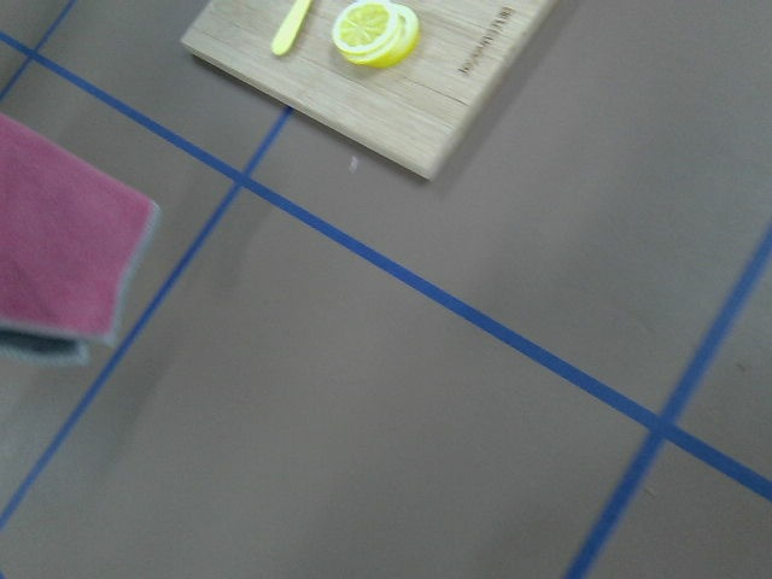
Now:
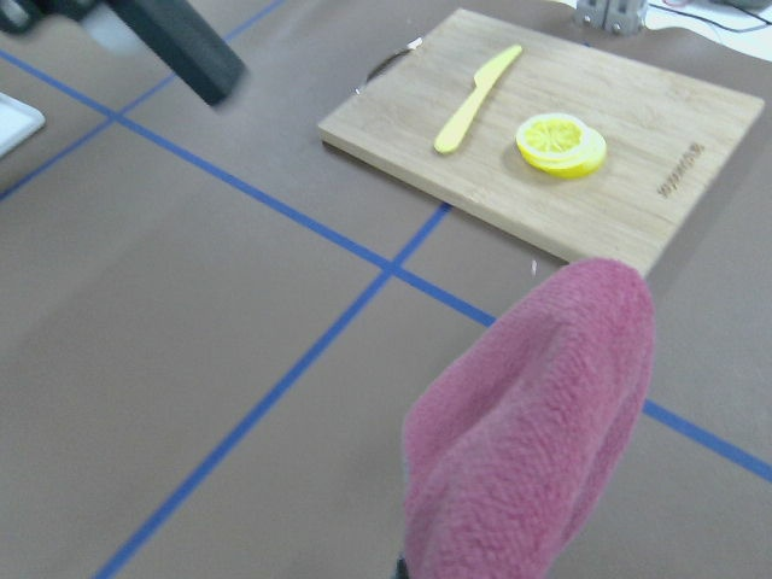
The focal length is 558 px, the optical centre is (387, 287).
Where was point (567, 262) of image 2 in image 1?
[381, 156]
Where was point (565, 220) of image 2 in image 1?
[375, 114]
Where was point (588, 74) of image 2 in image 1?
out of view
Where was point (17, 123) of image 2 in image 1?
out of view
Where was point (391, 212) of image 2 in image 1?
[244, 122]
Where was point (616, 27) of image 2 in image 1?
out of view
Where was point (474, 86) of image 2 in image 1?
out of view
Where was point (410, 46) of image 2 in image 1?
out of view
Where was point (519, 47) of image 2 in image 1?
out of view
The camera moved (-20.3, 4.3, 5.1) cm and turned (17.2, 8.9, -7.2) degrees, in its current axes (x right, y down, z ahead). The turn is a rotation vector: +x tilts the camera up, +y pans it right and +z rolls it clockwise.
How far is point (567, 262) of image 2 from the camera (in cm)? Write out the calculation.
In image 1: (381, 156)
Lens distortion: small
Without the rotation = (381, 156) rotated by (-17.2, -8.9, 7.2) degrees = (300, 320)
Parallax in x = 300 - 567 = -267 px
Pixels from centre = 300 - 387 = -87 px
Depth = (focal length × move right - pixels from centre × move ahead) / parallax = (558 × (-20.3) - (-87) × 5.1) / (-267) = (-11327.4 - (-443.7)) / (-267) = -10883.7 / (-267) = 40.8 cm
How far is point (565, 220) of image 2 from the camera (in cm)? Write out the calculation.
In image 1: (375, 114)
Lens distortion: small
Without the rotation = (375, 114) rotated by (-17.2, -8.9, 7.2) degrees = (300, 280)
Parallax in x = 300 - 565 = -265 px
Pixels from centre = 300 - 387 = -87 px
Depth = (focal length × move right - pixels from centre × move ahead) / parallax = (558 × (-20.3) - (-87) × 5.1) / (-265) = (-11327.4 - (-443.7)) / (-265) = -10883.7 / (-265) = 41.1 cm
